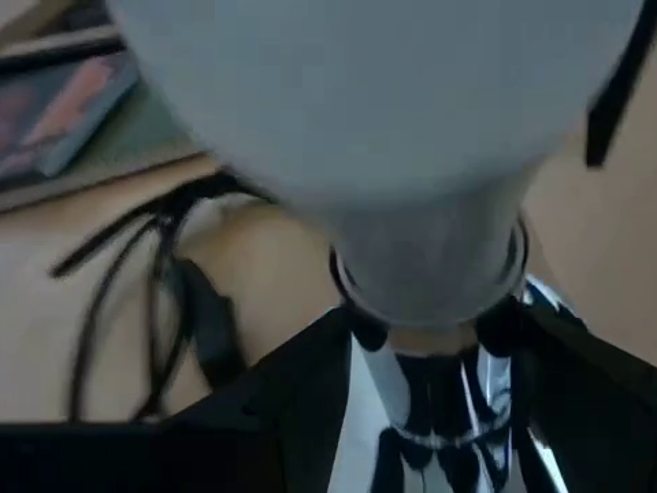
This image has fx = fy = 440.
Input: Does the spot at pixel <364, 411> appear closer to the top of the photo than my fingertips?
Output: no
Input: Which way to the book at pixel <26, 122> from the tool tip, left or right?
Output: left
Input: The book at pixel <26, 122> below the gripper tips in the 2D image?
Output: no
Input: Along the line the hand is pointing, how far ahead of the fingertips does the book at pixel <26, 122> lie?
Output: 207 millimeters
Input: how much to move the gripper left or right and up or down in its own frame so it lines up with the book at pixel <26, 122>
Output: left 257 millimeters, then up 34 millimeters
